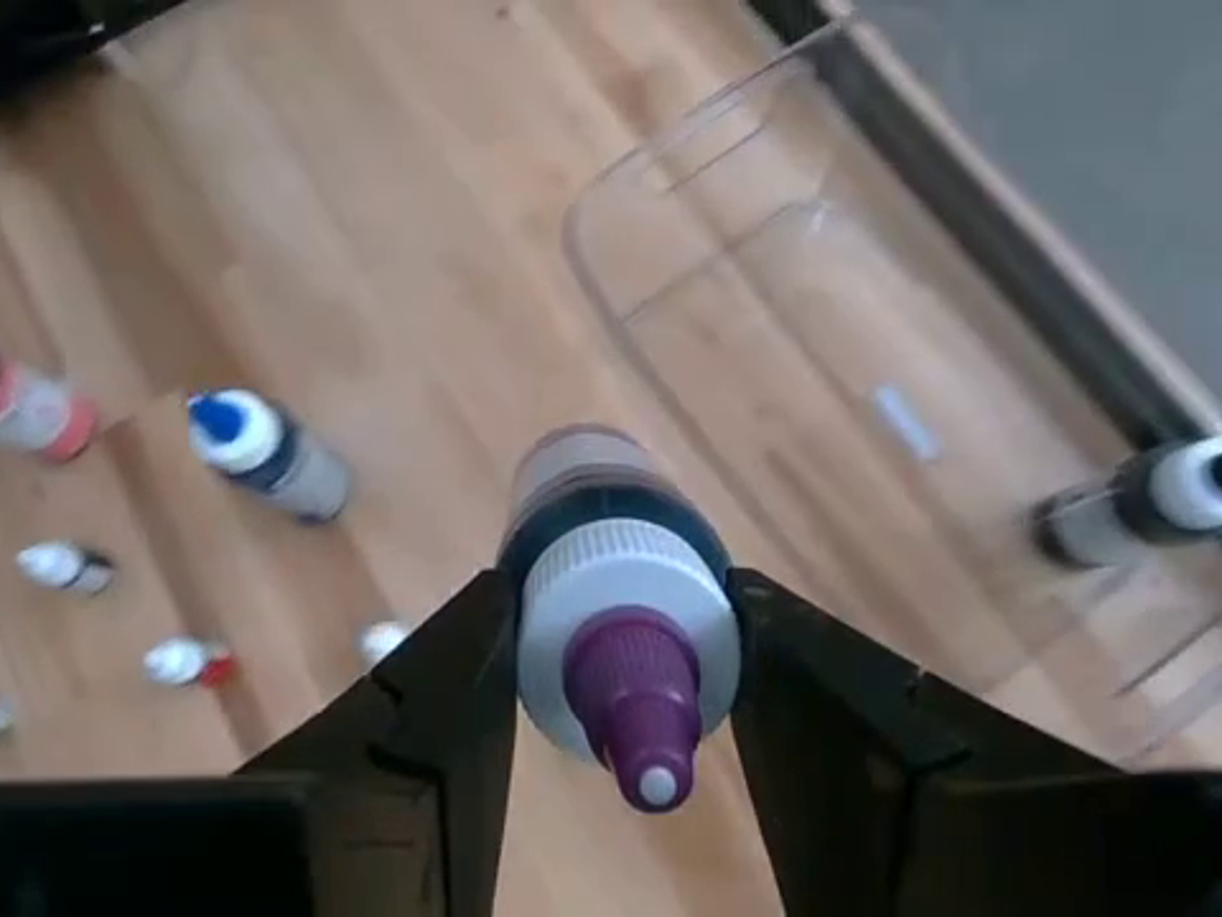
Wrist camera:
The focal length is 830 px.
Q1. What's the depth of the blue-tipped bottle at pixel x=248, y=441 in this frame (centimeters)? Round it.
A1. About 30 cm.

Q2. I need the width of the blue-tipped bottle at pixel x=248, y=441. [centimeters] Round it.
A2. About 3 cm.

